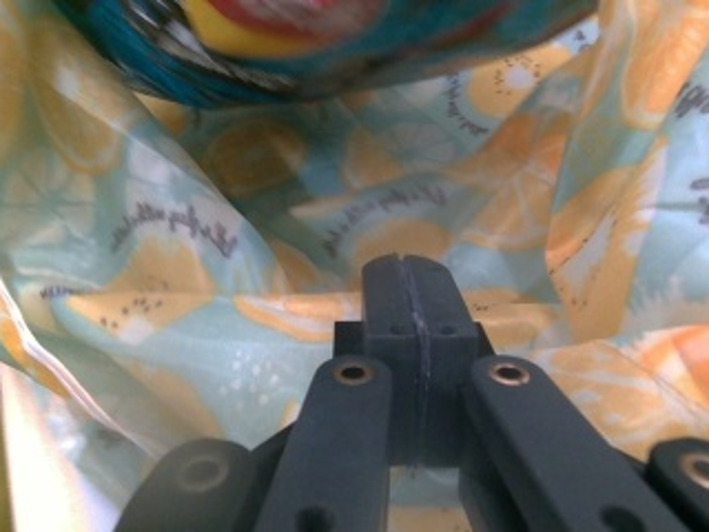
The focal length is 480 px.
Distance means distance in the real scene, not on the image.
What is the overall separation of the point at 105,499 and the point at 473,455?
0.485 feet

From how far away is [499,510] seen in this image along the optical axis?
2.45 inches

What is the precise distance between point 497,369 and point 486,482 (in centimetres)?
1.6

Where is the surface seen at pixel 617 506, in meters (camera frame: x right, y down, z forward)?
(0.026, 0.024, 0.047)

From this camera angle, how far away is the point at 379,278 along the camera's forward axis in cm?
10.1

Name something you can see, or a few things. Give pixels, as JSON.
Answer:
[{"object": "chip bag", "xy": [333, 34]}]

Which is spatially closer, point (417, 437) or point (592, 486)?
point (592, 486)

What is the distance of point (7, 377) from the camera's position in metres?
0.19

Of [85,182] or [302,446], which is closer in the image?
[302,446]

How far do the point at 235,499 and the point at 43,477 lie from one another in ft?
0.53

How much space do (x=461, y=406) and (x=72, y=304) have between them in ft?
0.25

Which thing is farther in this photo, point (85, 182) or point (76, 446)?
point (76, 446)

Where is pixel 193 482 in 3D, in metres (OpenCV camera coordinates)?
(-0.018, 0.024, 0.054)

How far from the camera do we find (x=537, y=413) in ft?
0.20

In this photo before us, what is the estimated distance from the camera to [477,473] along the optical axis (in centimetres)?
7.0

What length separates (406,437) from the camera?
0.259ft

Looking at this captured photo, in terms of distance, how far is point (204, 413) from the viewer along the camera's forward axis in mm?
95

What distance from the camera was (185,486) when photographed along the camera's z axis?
5.3cm
